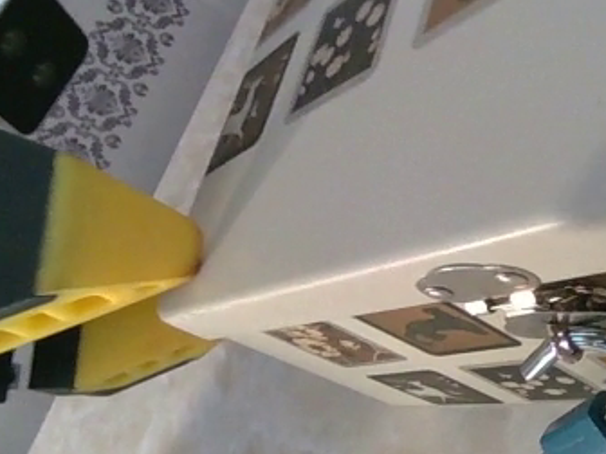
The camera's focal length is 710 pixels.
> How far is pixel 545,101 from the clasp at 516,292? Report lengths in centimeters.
3.0 cm.
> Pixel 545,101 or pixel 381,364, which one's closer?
Pixel 545,101.
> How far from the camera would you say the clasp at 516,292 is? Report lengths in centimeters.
10.9 cm.
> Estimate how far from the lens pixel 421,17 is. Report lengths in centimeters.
14.3 cm.
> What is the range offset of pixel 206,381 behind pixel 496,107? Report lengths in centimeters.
26.2 cm.
